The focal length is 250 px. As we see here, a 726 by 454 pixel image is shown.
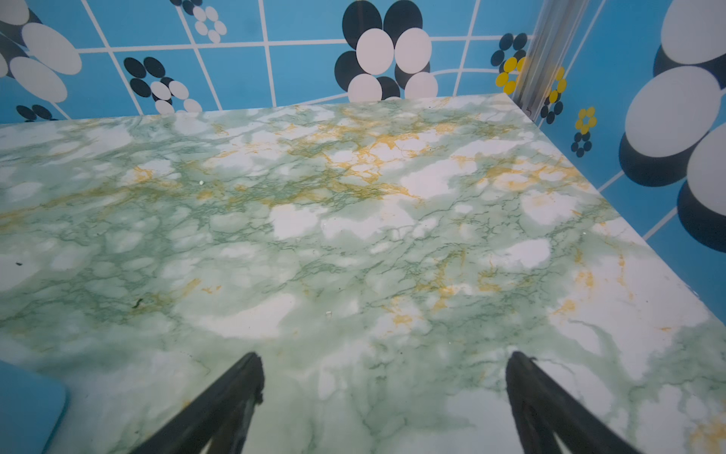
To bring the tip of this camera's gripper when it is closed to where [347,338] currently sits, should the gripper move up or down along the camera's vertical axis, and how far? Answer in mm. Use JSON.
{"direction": "down", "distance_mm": 24}

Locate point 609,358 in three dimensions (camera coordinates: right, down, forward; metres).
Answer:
(0.143, 0.083, 0.161)

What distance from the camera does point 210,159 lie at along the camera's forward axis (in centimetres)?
29.5

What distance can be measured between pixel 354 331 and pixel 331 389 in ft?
0.112

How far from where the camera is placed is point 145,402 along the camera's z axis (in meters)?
0.147

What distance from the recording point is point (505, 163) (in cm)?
28.8

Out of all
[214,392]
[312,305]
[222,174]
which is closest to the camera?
[214,392]

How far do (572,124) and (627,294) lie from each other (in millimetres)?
266

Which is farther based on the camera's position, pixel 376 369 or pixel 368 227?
pixel 368 227

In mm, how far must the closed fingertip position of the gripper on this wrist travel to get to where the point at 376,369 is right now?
73

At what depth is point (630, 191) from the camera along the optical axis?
289 millimetres

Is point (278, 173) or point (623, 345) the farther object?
point (278, 173)

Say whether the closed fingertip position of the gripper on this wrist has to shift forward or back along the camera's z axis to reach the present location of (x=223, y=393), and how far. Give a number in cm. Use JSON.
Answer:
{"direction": "back", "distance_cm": 2.3}

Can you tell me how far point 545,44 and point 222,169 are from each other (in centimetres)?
45.7

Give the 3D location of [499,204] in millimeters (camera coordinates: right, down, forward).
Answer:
(113, -14, 247)

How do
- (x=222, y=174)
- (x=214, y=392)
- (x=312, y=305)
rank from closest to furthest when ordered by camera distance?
(x=214, y=392), (x=312, y=305), (x=222, y=174)

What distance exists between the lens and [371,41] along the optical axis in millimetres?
362

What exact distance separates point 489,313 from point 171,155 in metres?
0.373

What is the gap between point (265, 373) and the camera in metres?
0.156

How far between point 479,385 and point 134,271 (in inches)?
10.50

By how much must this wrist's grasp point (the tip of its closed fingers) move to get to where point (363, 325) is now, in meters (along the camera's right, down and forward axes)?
(-0.013, 0.017, 0.081)

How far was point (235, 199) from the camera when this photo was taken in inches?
9.96

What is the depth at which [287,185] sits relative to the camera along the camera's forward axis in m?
0.265

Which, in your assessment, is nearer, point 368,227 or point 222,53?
point 368,227

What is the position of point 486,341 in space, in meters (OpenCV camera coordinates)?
(0.068, 0.075, 0.168)

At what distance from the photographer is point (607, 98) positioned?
309 millimetres

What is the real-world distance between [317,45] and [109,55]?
0.920ft
